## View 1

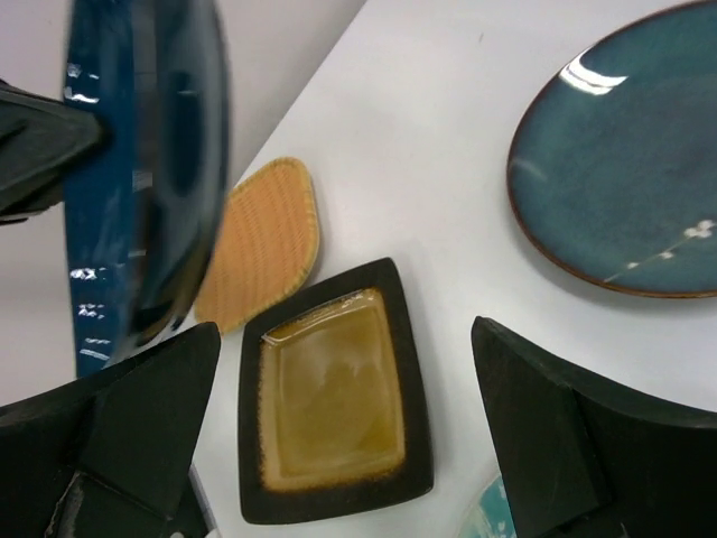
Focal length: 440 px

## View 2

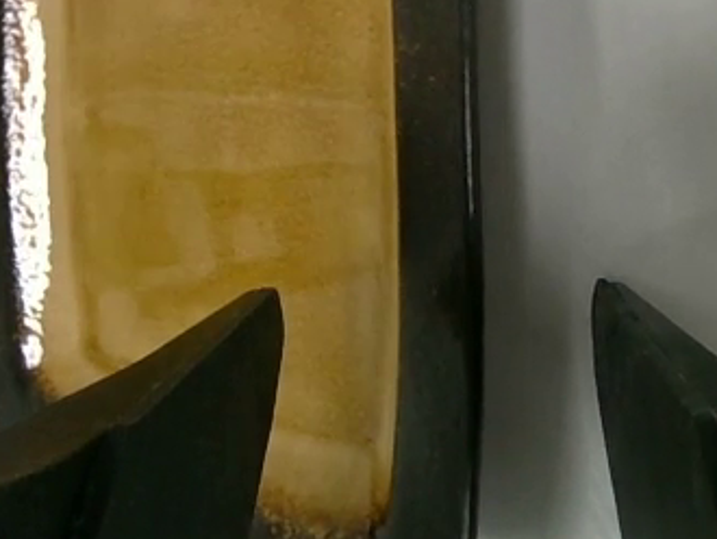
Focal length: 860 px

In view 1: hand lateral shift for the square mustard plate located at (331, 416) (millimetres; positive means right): -20
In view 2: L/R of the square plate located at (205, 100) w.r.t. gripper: left
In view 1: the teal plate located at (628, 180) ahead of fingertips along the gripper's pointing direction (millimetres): 161
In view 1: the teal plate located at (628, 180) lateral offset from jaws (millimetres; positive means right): 191
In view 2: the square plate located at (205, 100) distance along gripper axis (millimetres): 72
